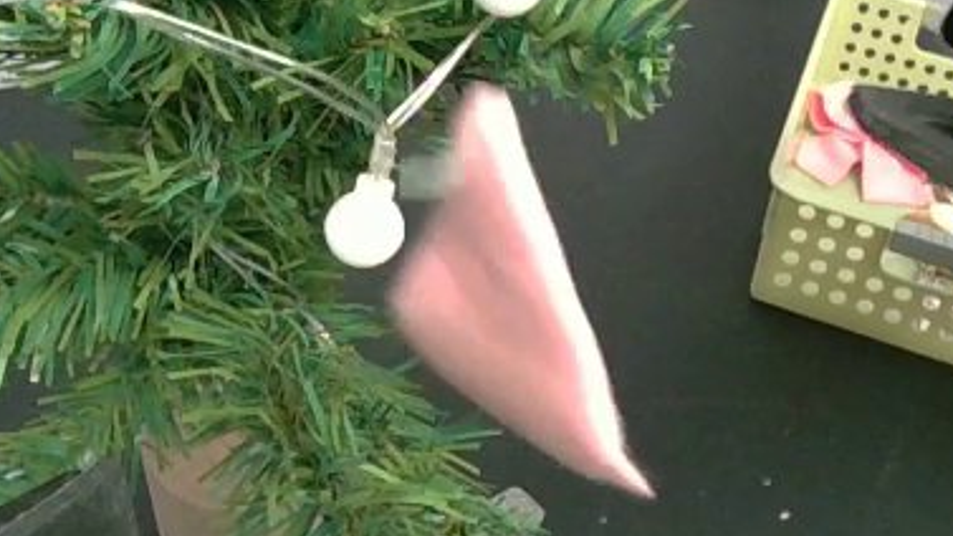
- If the gripper were moved 200 millimeters forward, would its fingertips stop short of the bulb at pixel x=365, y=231?
- No
- In the camera image, which side of the bulb is the hand on: right or left?
- Right
